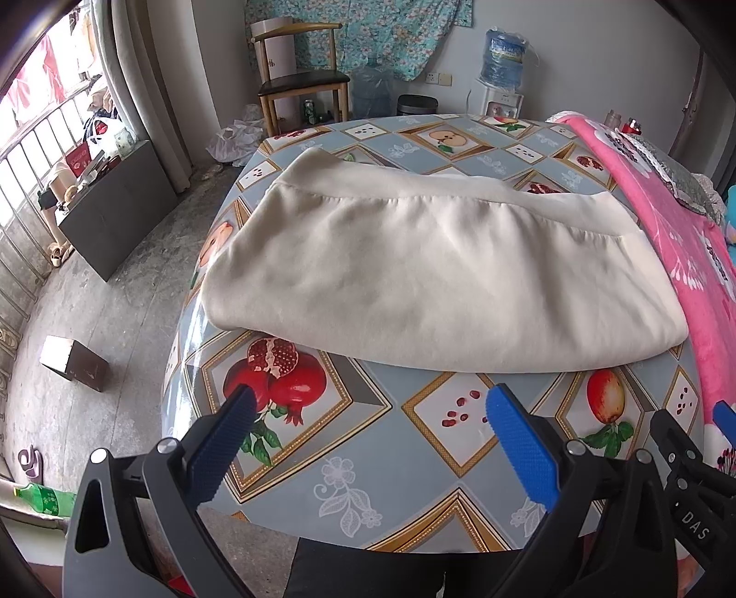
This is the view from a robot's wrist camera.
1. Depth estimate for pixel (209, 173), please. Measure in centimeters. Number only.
123.3
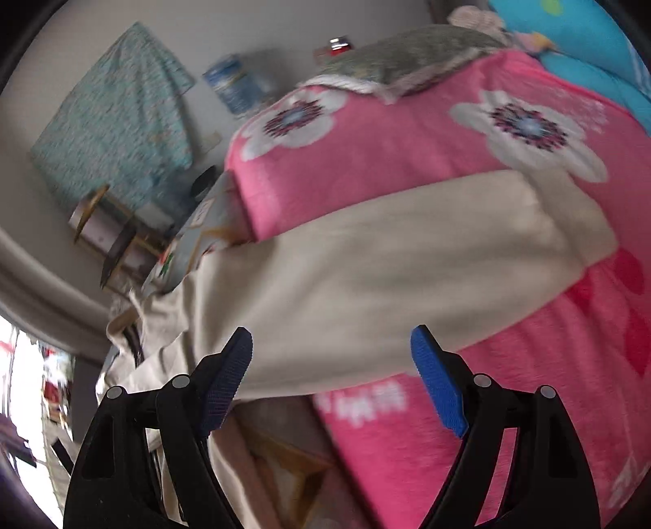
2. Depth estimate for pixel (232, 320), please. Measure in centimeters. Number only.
26.2
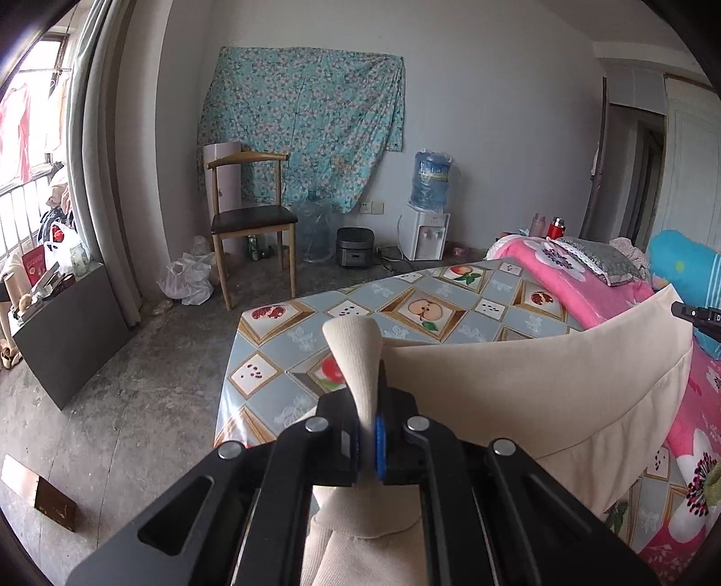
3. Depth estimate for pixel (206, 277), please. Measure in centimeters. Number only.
130.3
